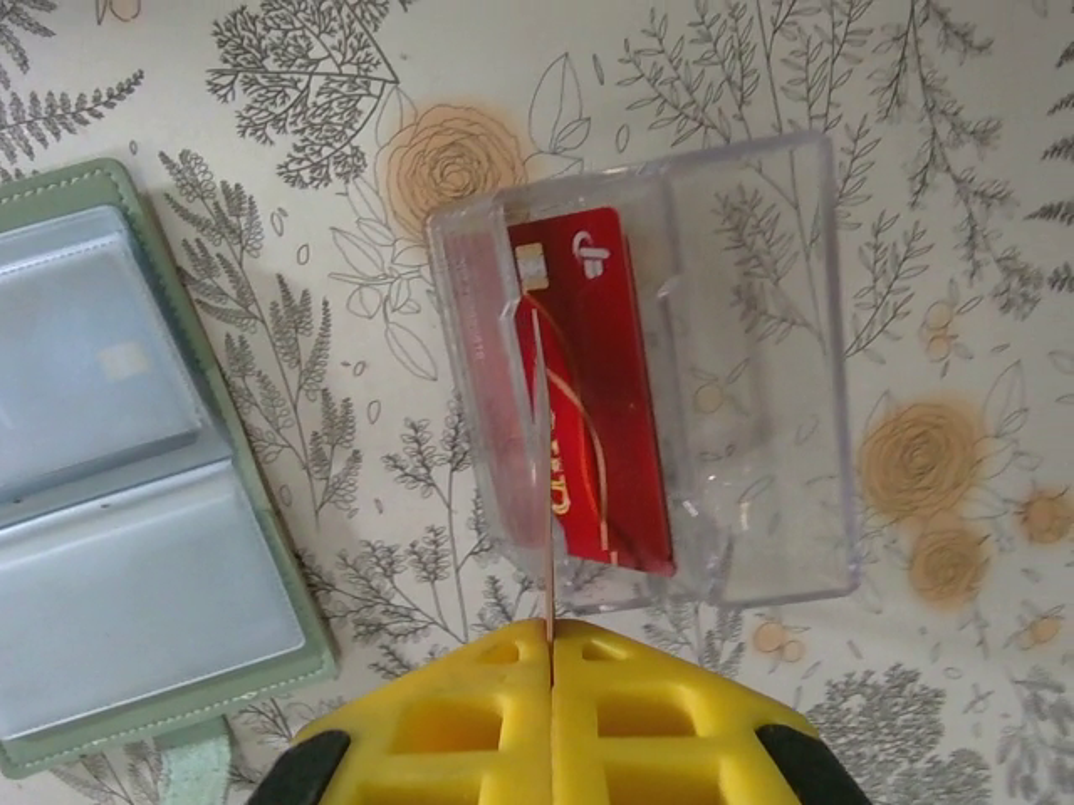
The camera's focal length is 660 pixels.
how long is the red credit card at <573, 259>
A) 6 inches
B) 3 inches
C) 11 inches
B
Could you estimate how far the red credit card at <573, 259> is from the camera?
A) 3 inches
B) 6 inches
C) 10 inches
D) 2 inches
B
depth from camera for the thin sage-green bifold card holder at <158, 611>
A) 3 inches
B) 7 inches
B
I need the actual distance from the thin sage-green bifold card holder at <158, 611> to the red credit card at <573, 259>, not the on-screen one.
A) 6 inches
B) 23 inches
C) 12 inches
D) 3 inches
A
